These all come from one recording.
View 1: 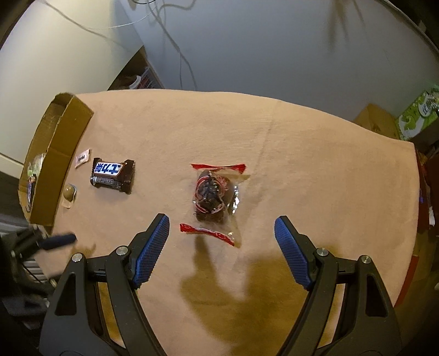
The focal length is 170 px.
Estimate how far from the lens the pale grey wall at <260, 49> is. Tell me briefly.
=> Maybe 443 millimeters.
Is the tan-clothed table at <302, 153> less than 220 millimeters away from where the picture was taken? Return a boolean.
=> true
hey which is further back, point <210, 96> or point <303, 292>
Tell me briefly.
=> Point <210, 96>.
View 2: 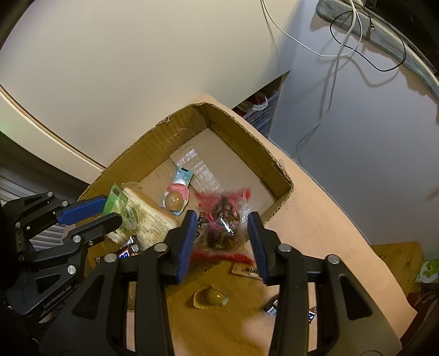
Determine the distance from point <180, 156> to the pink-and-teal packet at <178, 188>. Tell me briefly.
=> About 54 millimeters, straight-line.
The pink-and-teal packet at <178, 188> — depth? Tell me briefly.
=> That's 218 millimeters.
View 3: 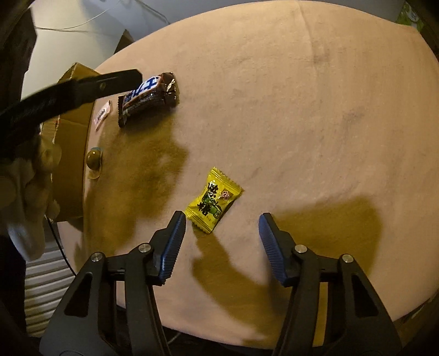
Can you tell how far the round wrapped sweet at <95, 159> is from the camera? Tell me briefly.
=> 185 millimeters or so.
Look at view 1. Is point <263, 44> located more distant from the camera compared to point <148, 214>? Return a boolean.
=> true
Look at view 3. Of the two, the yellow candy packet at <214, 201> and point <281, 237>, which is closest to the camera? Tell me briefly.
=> Point <281, 237> is in front.
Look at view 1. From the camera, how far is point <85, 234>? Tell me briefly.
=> I'd estimate 181 millimeters.
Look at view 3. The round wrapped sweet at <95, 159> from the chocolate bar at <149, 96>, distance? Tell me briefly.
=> Roughly 123 millimeters in a straight line.
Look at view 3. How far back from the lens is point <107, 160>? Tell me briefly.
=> Approximately 184 millimeters.
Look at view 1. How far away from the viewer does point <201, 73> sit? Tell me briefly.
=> Depth: 642 millimeters.
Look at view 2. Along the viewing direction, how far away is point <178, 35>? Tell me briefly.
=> 182 millimeters or so.
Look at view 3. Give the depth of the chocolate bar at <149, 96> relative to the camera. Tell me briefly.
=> It's about 144 millimeters away.
